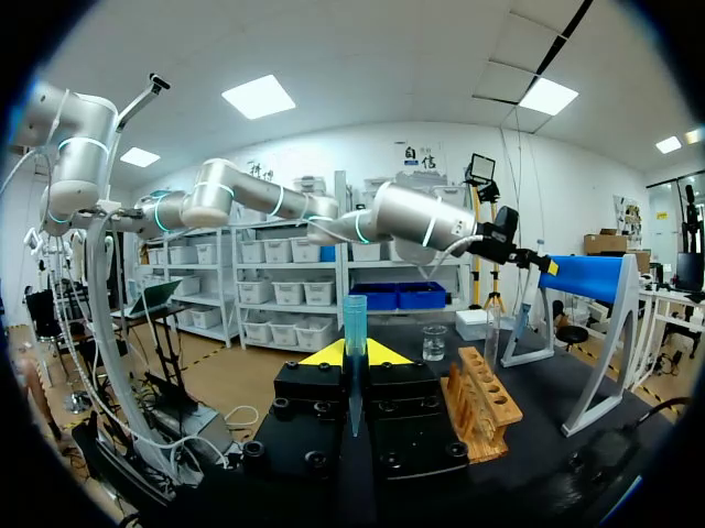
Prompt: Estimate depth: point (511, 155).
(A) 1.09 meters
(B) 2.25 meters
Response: (B)

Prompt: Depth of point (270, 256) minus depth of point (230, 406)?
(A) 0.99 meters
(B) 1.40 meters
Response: (A)

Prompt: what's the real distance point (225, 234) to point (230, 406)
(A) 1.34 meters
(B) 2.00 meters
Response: (B)

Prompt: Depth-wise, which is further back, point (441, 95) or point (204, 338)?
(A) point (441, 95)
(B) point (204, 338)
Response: (B)

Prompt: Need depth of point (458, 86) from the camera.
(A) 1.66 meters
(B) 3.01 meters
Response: (A)

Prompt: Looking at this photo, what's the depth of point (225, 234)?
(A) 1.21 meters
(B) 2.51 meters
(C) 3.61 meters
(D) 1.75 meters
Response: (B)

